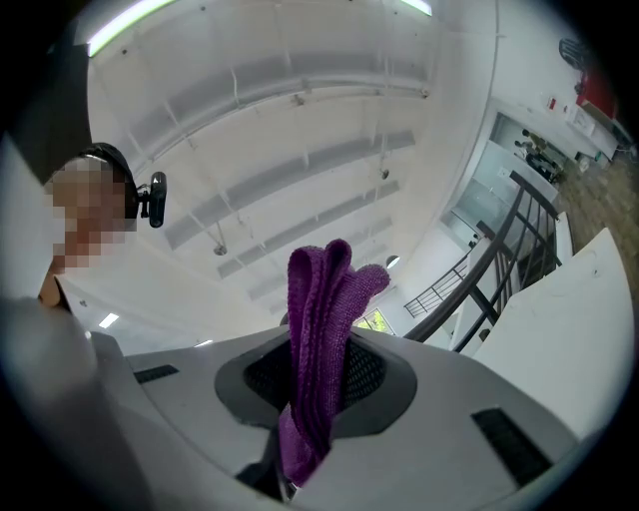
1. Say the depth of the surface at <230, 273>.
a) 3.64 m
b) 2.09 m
a
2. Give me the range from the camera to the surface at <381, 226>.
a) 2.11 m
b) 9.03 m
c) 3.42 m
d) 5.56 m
d
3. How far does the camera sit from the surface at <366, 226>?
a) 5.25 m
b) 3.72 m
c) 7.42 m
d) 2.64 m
a
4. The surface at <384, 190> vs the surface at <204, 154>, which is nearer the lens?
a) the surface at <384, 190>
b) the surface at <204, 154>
b
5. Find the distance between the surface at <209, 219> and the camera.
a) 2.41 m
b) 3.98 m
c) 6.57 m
a
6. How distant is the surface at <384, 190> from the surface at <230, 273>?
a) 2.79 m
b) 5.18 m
b
